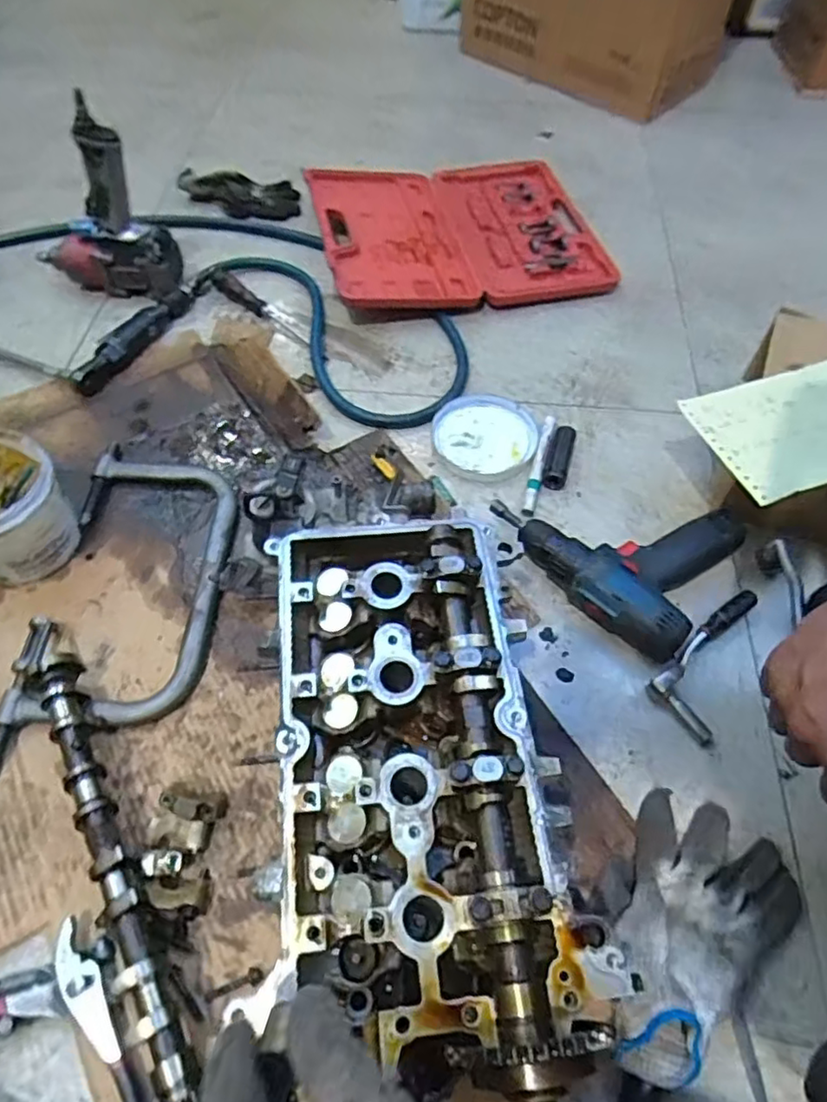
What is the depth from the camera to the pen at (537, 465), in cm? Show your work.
Edge pixels: (551, 416), (526, 515)
Real size across the line of sight ≈ 11.6 cm
Size in the image = √((551 - 526)² + (515 - 416)²) = 102 px
Focal length ≈ 630 px
Distance = focal length · real size / size in the image = 630 · 11.6 / 102 = 71.6 cm
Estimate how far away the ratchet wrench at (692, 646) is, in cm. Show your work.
Edge pixels: (749, 590), (700, 746)
Real size across the line of sight ≈ 15.1 cm
Size in the image = √((749 - 700)² + (746 - 590)²) = 164 px
Distance = focal length · real size / size in the image = 630 · 15.1 / 164 = 58.0 cm
